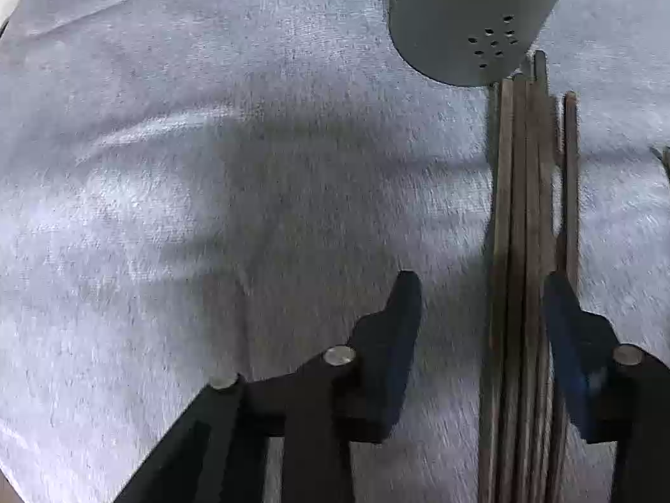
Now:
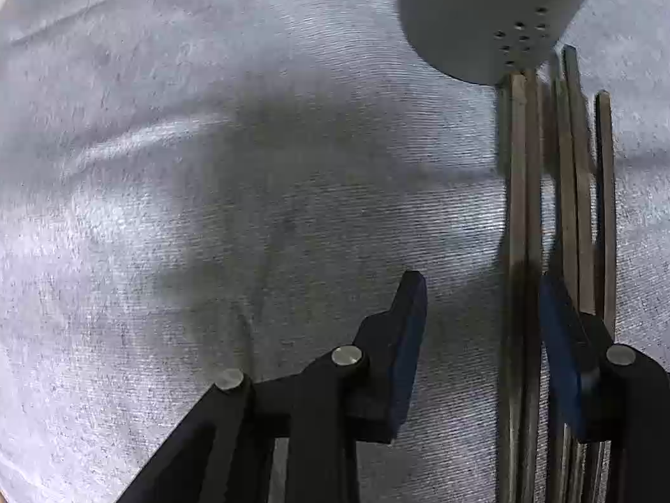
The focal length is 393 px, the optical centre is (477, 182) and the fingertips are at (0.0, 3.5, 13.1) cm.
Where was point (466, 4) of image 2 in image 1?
[441, 14]
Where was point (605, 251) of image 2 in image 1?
[568, 236]
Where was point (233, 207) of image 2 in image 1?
[236, 188]
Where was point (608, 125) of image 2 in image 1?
[573, 122]
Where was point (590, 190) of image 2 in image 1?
[554, 180]
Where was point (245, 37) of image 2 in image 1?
[249, 41]
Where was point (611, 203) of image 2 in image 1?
[575, 193]
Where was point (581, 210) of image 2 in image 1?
[544, 198]
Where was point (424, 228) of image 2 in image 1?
[403, 211]
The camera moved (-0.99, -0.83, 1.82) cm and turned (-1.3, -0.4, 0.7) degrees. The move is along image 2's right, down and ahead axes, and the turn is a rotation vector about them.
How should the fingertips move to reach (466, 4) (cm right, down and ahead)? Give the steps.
Match in image 1: (441, 14)
Lens distortion: too large to triangulate
Depth by eye ~ 13.1 cm
Right of the camera ~ -0.4 cm
Down from the camera ~ -6.4 cm
Offset = (right, down, depth) - fingertips = (-0.4, -6.4, 13.1) - (0.0, 3.5, 13.1) = (-0.4, -9.9, 0.0) cm
Between the fingers? no
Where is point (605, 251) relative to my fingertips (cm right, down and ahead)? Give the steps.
Match in image 1: (568, 236)
Lens distortion: too large to triangulate
Depth by eye ~ 15.1 cm
Right of the camera ~ 5.1 cm
Down from the camera ~ 2.8 cm
Offset = (right, down, depth) - fingertips = (5.1, 2.8, 15.1) - (0.0, 3.5, 13.1) = (5.1, -0.7, 2.0) cm
Between the fingers? no
